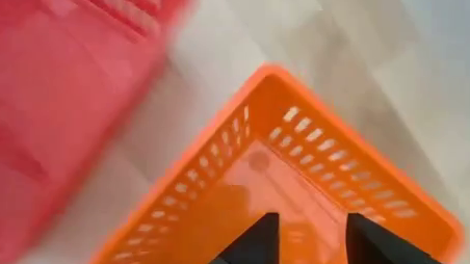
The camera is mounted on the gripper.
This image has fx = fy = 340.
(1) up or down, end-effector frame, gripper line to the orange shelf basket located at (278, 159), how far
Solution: up: 0.1cm
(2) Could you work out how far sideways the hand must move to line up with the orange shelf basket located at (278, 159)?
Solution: left: 1.3cm
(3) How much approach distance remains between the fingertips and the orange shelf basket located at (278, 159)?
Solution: 8.7cm
